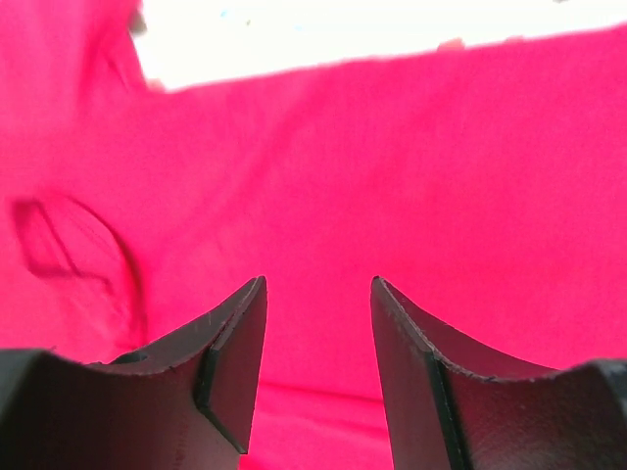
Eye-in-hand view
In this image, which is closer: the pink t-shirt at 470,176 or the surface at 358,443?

the pink t-shirt at 470,176

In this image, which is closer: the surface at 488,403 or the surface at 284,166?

the surface at 488,403

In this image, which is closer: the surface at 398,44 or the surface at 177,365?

the surface at 177,365

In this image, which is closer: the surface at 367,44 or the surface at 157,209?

the surface at 367,44

